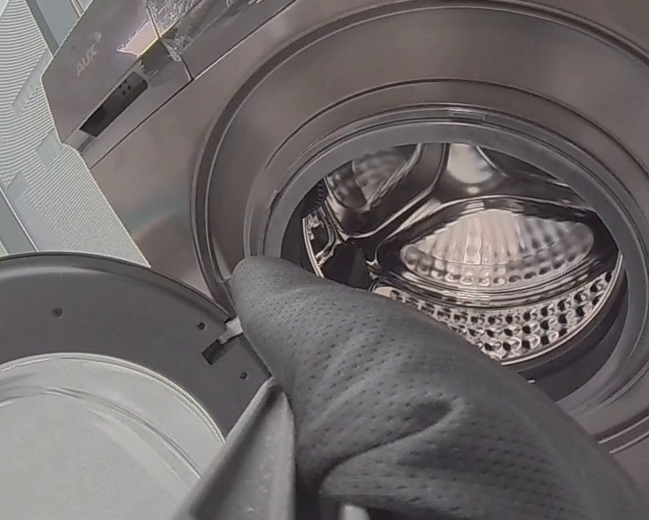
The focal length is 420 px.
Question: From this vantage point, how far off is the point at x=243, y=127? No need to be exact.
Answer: 31 cm

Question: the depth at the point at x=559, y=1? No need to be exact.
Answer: 17 cm

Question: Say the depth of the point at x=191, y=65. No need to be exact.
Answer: 28 cm

